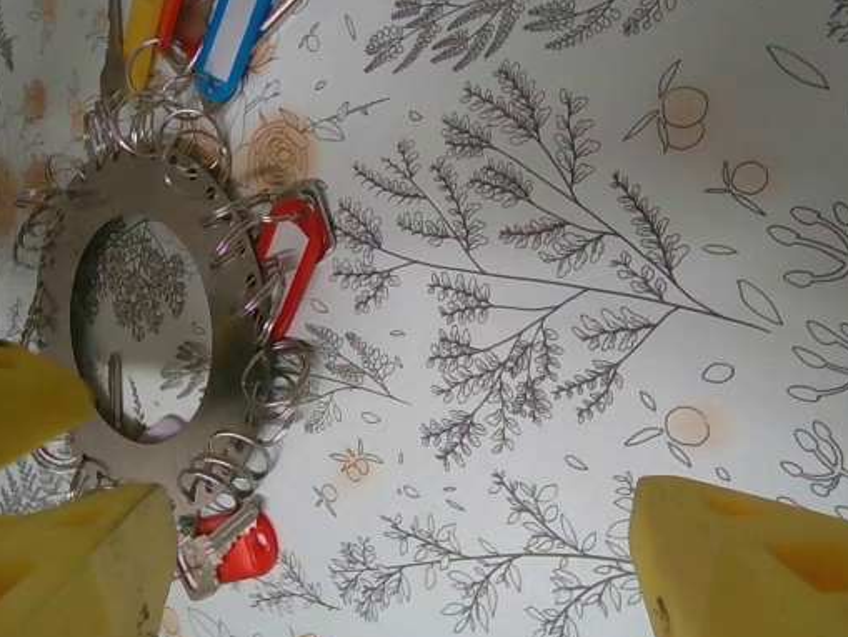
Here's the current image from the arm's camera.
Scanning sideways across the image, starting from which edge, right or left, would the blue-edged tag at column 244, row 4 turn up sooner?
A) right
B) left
B

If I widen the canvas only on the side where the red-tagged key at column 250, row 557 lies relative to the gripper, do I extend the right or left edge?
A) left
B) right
A

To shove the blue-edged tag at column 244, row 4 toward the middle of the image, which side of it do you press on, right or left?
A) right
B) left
B

